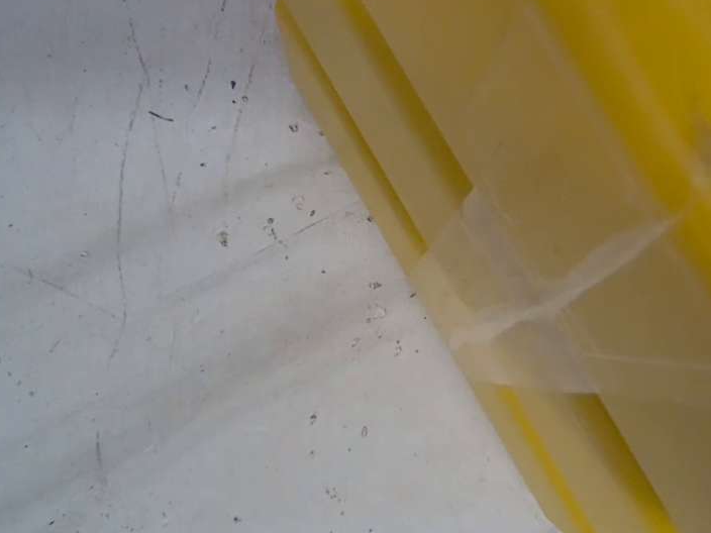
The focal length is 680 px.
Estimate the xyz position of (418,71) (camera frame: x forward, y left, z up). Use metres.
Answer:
(0.122, -0.012, 0.033)

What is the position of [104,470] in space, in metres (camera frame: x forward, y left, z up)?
(0.281, 0.095, -0.074)

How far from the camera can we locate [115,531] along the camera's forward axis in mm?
278

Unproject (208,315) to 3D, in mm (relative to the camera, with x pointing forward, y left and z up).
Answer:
(288, 57, -19)

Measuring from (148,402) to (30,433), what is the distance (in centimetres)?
4.4

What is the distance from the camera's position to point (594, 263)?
0.097 meters

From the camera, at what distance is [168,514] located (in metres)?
0.279

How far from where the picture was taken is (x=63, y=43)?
0.987 feet

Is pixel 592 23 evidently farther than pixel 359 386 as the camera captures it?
No

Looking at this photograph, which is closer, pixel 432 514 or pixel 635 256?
pixel 635 256

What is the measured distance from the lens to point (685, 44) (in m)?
0.069

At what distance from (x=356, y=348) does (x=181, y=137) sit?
11.0 cm

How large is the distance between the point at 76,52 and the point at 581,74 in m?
0.272

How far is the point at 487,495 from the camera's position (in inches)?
11.00

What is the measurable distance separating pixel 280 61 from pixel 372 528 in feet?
0.615

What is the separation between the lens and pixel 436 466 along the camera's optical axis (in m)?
0.281

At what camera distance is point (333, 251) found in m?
0.291

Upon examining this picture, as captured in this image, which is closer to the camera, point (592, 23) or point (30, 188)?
point (592, 23)

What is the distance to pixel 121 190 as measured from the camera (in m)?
0.294

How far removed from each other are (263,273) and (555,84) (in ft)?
0.715

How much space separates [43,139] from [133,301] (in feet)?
0.237
